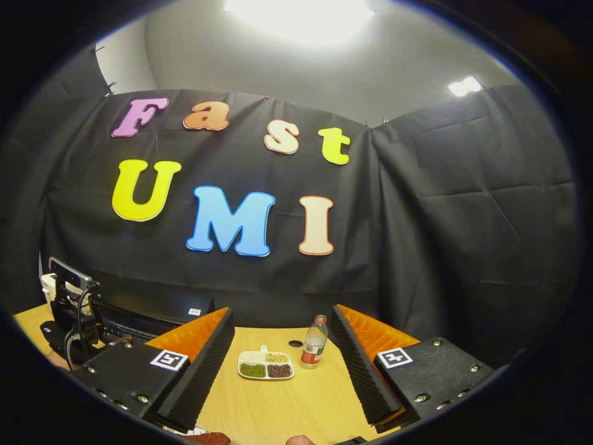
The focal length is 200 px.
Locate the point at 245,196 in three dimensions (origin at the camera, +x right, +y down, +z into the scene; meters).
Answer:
(-0.199, -0.118, 0.758)

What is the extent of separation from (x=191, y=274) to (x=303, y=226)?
0.496 m

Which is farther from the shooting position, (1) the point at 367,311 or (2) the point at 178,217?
(1) the point at 367,311

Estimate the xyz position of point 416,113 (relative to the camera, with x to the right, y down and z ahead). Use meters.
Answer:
(0.720, -0.724, 0.841)

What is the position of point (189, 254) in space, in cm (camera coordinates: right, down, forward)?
(-39.6, 13.7, 65.8)

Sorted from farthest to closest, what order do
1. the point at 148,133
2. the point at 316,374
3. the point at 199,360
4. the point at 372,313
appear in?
the point at 372,313, the point at 148,133, the point at 316,374, the point at 199,360

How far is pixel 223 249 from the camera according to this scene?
69.7 cm

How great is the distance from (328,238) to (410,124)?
880 mm

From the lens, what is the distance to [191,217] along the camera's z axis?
26.81 inches

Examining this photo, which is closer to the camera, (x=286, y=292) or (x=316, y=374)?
(x=316, y=374)

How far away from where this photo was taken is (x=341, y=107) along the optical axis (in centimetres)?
118.8

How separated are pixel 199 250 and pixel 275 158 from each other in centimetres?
53.5

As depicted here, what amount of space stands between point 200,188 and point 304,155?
49.2cm

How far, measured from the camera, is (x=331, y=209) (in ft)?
2.878

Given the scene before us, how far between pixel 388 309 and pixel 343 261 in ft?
1.138

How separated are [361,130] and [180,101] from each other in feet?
3.455

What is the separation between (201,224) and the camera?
2.242ft

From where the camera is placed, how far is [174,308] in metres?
0.390

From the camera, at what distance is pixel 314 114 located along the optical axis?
95.8 centimetres

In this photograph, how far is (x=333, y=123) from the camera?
991 millimetres

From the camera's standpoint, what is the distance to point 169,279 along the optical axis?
2.022 feet

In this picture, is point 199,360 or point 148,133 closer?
point 199,360

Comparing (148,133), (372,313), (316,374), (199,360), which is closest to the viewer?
(199,360)
